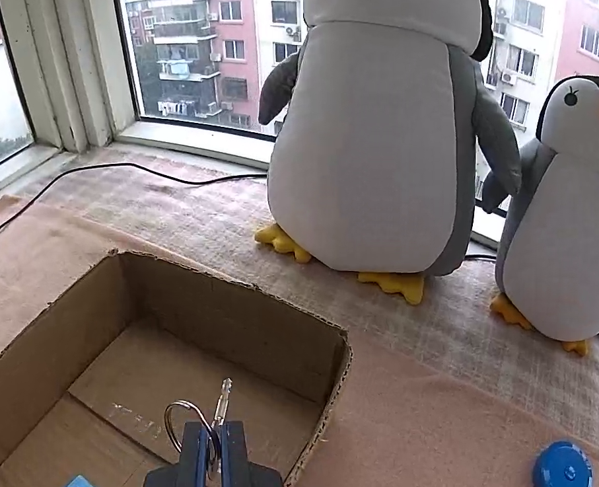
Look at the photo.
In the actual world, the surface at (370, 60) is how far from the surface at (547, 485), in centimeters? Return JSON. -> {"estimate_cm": 28.9}
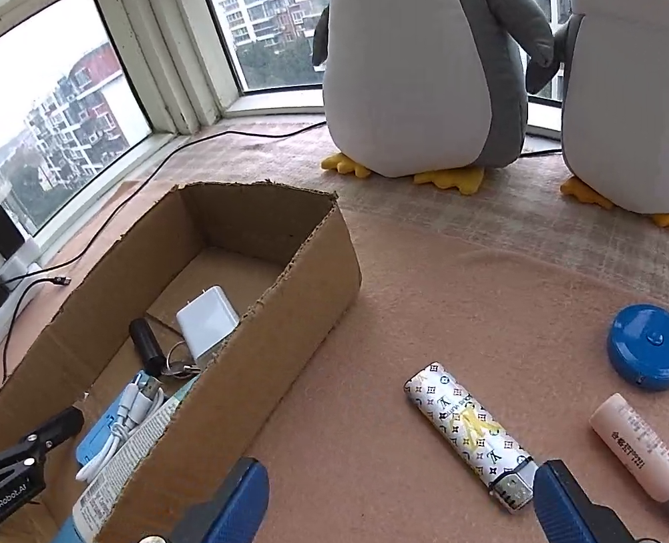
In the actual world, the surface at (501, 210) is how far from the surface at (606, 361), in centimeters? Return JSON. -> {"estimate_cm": 14.3}
